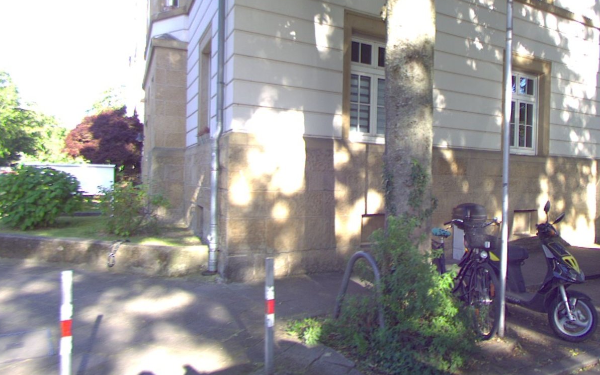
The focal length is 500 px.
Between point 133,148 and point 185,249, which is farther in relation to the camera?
point 133,148

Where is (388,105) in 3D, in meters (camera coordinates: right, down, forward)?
(0.87, -0.77, 4.80)

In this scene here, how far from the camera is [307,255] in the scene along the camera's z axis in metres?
7.47

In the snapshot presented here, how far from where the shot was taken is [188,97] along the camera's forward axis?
1159cm

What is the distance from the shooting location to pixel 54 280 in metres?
6.97

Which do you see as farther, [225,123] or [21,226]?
[21,226]

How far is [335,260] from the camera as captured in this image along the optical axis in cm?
761

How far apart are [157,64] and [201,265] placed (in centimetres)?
582

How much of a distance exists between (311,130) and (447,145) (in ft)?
9.15

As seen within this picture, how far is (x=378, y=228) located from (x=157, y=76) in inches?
342

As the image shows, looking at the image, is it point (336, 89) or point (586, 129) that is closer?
point (336, 89)

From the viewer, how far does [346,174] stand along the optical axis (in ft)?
25.5

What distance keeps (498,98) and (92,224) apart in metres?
8.47

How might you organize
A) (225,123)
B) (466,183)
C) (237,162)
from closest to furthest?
(237,162), (225,123), (466,183)

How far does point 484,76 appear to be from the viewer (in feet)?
30.3

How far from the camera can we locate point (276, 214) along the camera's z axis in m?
7.21

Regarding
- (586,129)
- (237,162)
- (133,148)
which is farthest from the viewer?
(133,148)

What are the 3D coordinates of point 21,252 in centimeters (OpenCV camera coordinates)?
(-431, 97, 828)

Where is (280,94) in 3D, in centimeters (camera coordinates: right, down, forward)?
(-27, -129, 727)

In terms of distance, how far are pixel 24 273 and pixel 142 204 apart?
2.62 metres

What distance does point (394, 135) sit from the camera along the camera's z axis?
4.74m

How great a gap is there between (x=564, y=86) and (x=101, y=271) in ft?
31.8

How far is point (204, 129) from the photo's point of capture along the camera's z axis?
354 inches
